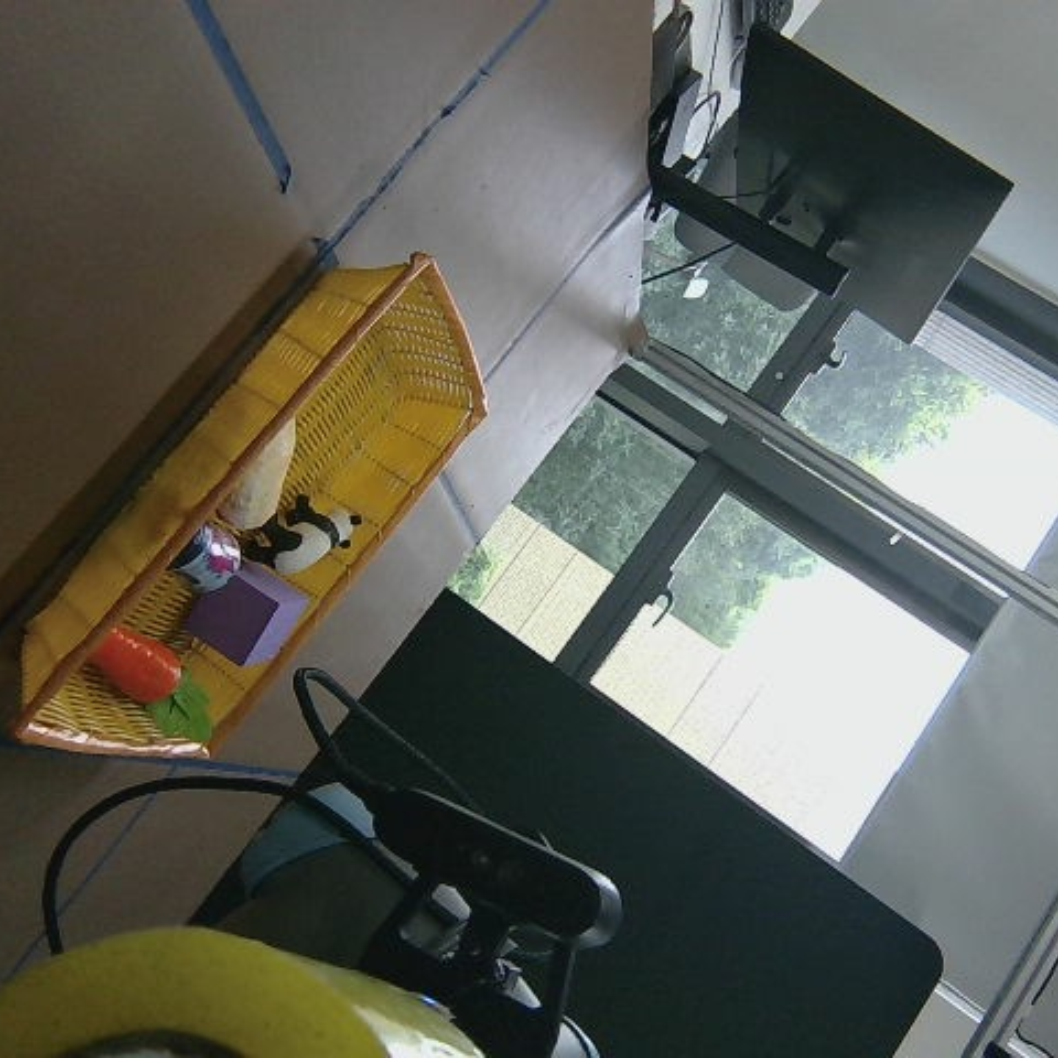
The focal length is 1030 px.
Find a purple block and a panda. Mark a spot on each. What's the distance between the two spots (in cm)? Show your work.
Purple block: at (243, 618), depth ≈ 80.8 cm
Panda: at (298, 538), depth ≈ 83.7 cm
Offset across the image ≈ 7.2 cm
Depth offset = 83.7 − 80.8 = 2.9 cm
Total distance = √(offset across the image² + depth offset²) = √(7.2² + 2.9²) = 7.8 cm
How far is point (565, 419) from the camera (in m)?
1.490
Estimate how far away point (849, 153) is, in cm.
114.2
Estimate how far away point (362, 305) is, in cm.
68.1
